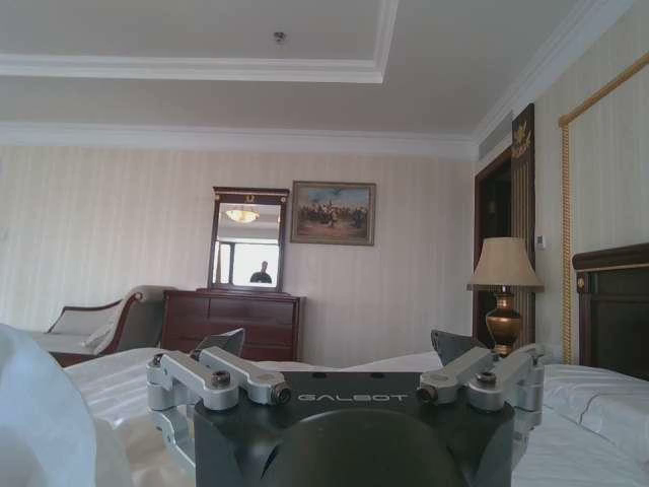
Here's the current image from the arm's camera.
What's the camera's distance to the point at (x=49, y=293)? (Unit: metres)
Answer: 3.7
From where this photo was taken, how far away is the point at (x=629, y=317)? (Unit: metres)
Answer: 1.6
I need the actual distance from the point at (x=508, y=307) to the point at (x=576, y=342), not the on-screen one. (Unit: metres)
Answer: 0.4
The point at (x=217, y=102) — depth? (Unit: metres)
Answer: 3.3
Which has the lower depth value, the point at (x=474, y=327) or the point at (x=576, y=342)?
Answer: point at (x=576, y=342)
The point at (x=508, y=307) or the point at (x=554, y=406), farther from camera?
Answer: point at (x=508, y=307)
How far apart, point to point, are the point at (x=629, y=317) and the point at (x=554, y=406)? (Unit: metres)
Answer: 0.6
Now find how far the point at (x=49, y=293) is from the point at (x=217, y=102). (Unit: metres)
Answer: 2.4
